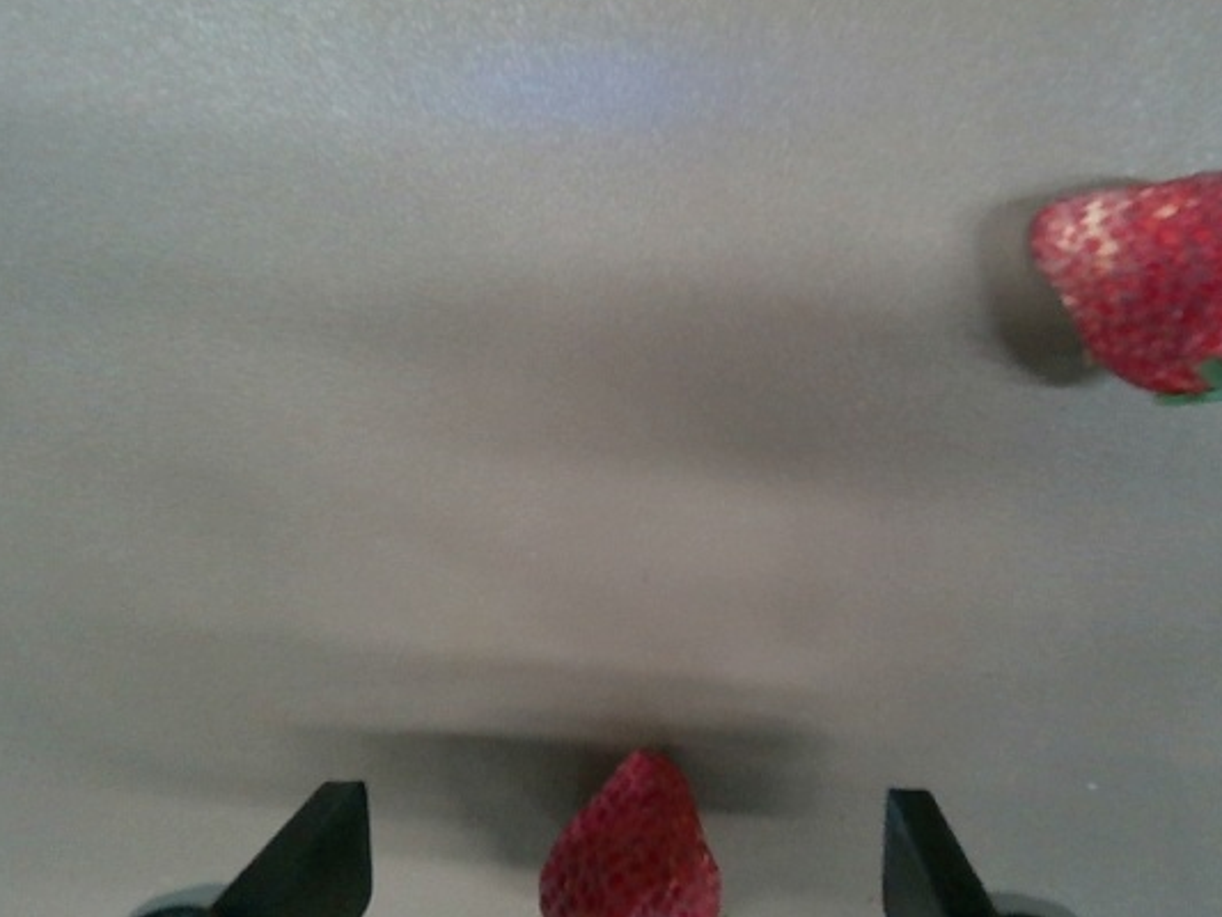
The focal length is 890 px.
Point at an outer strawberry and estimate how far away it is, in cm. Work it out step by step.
Location: (1181, 278)
Opposite edges: (1177, 179), (1212, 400)
Size in the image = sqrt((1212 - 1177)**2 + (400 - 179)**2) = 224 px
Physical size ~ 3.0 cm
Distance from the camera = focal length * physical size / size in the image = 890 * 3.0 / 224 = 11.9 cm
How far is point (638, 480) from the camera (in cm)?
14.5
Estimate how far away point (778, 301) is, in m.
0.135
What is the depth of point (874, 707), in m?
0.159
